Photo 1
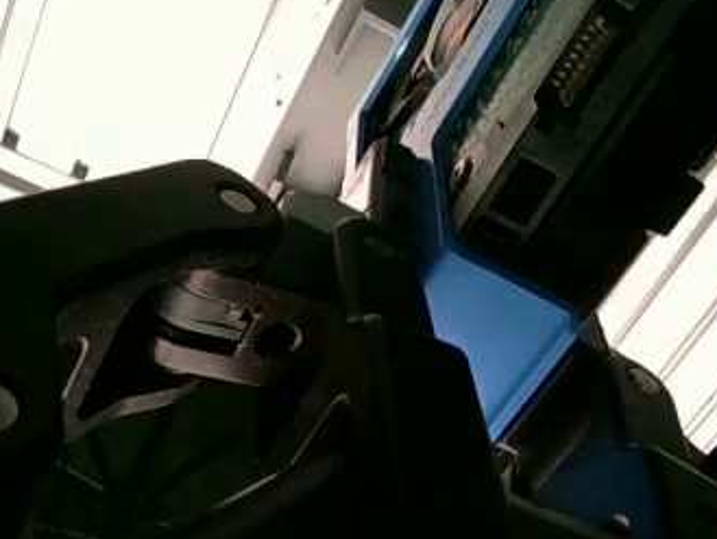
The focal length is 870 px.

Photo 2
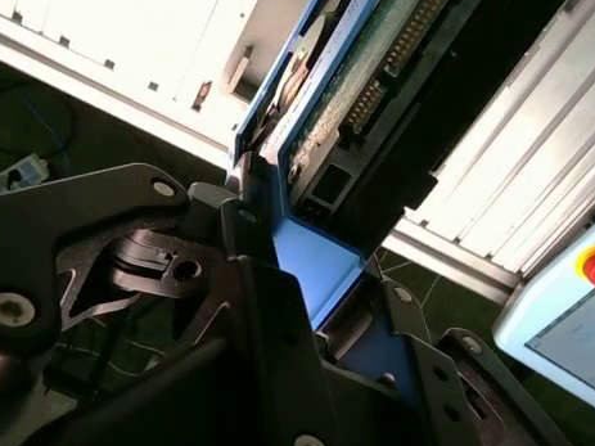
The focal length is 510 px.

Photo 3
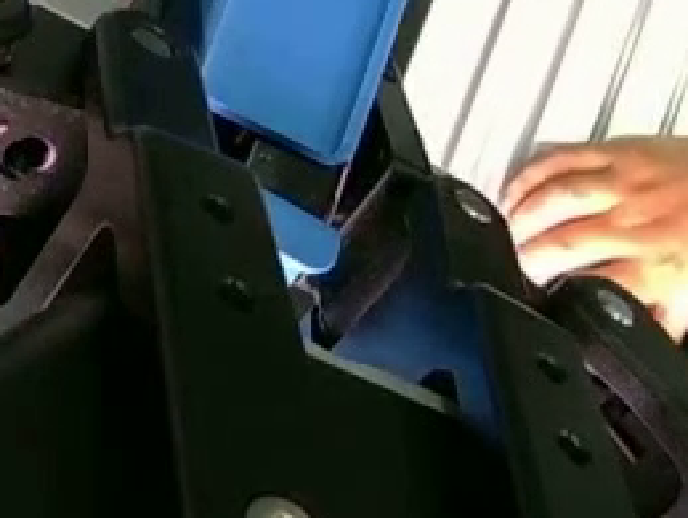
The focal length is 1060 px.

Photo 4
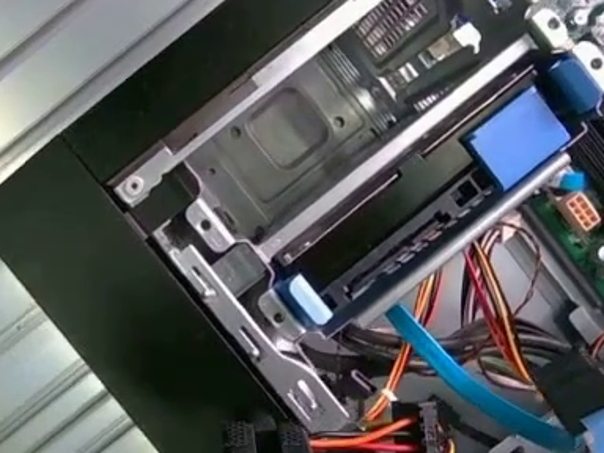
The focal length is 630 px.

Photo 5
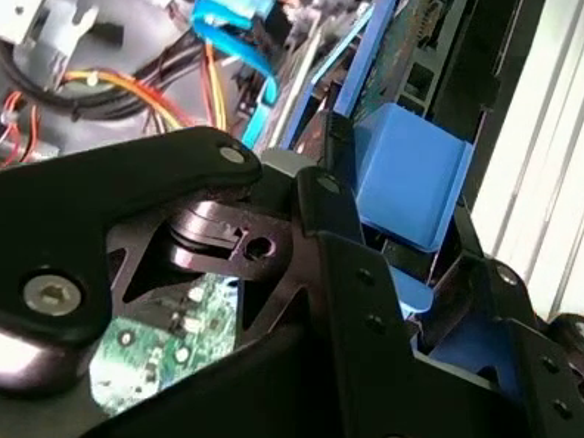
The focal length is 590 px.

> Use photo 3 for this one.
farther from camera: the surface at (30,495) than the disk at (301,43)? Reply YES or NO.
NO
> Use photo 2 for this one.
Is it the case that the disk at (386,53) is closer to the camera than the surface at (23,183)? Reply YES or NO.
YES
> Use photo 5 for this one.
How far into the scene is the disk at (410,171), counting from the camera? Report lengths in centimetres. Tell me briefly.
Somewhere near 14.1 cm.
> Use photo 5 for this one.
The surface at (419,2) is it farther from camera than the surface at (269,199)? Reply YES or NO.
YES
